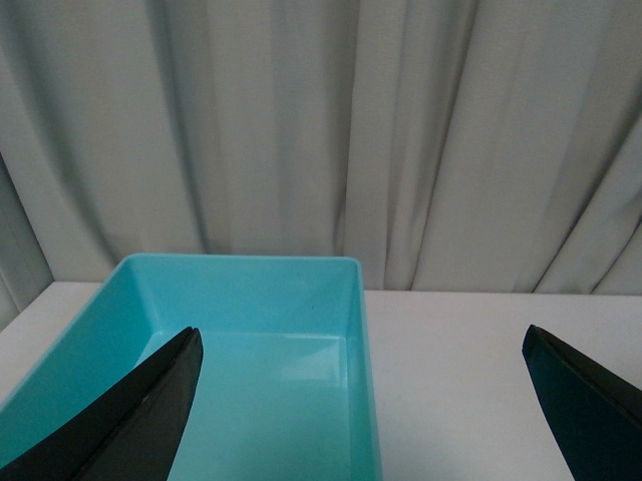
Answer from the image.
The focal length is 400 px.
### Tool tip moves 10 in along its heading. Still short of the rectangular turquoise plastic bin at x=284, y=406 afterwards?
No

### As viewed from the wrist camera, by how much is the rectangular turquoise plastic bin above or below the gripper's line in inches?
Down 9.9 in

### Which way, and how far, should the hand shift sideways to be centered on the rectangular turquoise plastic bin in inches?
Left 1.7 in

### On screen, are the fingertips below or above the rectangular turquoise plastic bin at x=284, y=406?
Above

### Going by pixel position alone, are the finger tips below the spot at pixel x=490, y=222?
Yes

